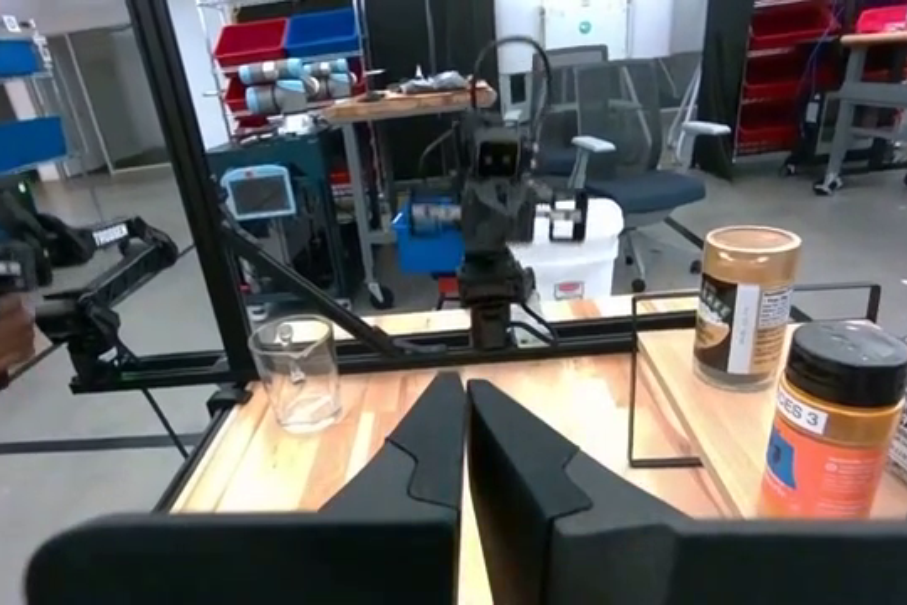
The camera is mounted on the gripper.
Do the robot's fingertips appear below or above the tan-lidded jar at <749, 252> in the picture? below
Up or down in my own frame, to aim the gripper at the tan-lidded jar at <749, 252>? down
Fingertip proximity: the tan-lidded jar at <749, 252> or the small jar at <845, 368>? small jar
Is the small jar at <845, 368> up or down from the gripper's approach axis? down
